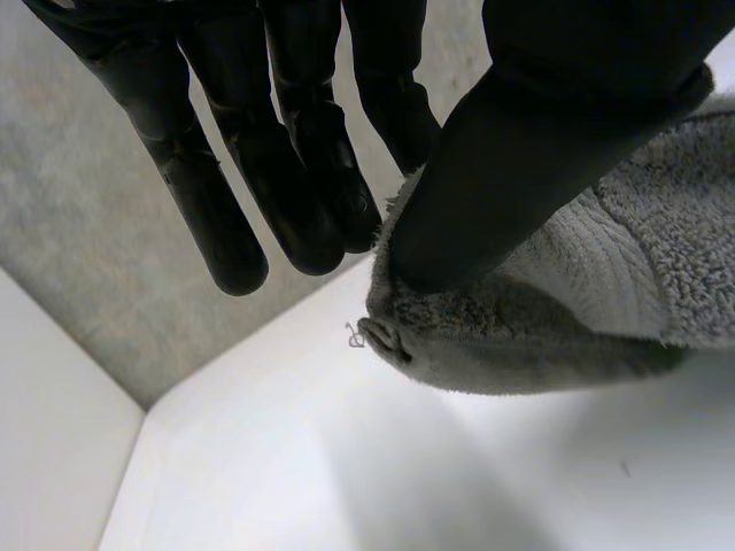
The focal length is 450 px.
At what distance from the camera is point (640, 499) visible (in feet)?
0.71

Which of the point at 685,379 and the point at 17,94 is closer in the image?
the point at 685,379

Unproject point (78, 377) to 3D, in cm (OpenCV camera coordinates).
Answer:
(-38.4, 13.0, 59.2)

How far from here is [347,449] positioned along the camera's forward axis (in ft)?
1.21

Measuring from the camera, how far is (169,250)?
2.105ft

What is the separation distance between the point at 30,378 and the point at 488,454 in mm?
522

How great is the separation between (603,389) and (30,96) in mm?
692

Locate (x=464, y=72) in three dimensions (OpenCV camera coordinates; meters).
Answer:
(0.145, -0.313, 0.680)

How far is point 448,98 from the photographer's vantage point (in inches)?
26.92

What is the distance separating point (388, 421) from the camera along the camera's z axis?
1.211 ft

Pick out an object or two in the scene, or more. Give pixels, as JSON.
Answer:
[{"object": "loose thread", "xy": [354, 333]}]

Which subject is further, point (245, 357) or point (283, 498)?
point (245, 357)

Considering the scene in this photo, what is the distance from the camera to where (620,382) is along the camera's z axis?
27.9cm

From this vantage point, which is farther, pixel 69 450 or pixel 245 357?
pixel 245 357

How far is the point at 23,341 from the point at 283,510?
417 millimetres

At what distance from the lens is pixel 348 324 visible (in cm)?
52.2

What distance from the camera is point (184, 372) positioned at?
2.276 feet
